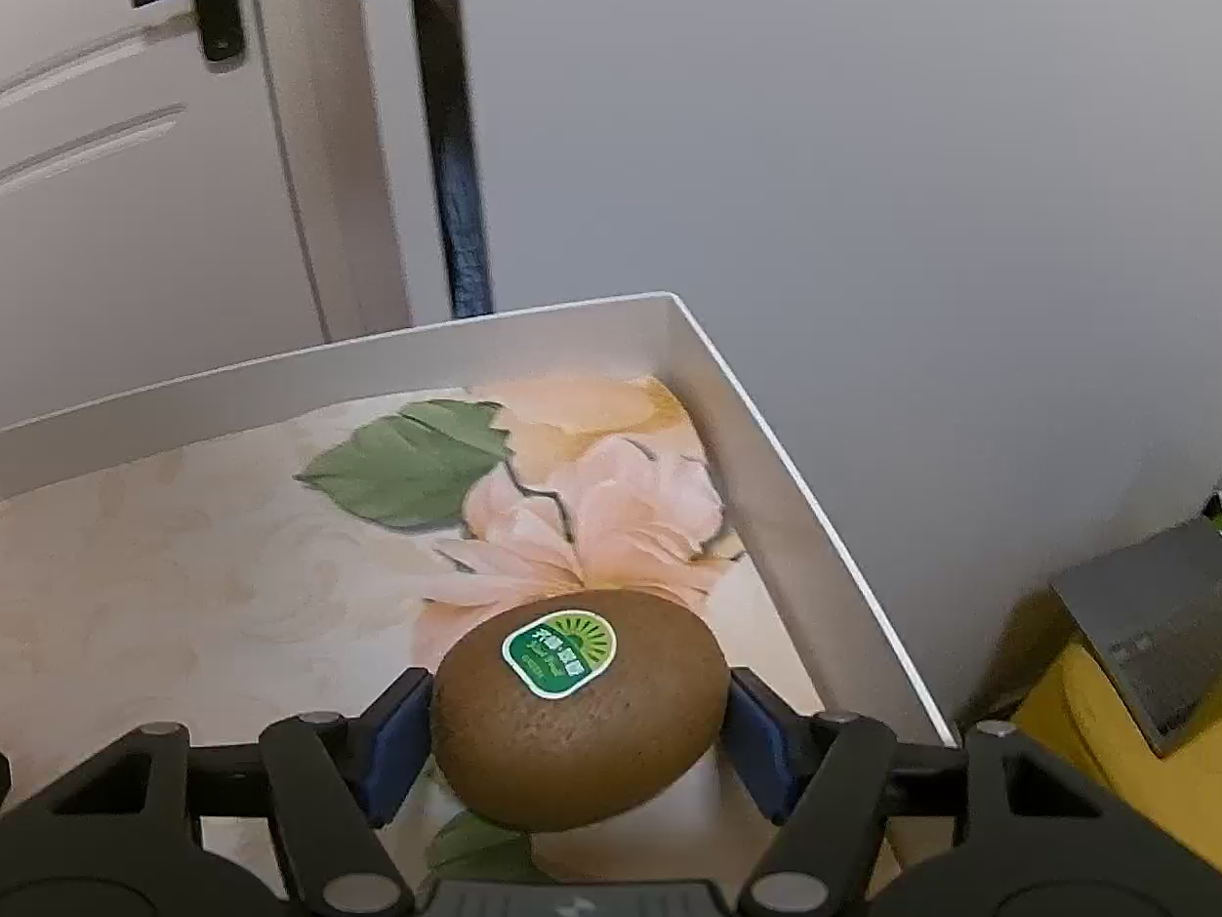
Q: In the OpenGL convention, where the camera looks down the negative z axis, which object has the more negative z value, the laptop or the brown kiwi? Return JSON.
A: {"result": "the laptop"}
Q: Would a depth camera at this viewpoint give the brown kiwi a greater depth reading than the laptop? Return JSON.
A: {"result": "no"}
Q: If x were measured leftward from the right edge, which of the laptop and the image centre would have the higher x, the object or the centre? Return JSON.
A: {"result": "the centre"}
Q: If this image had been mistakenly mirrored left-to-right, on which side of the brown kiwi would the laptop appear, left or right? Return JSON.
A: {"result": "left"}
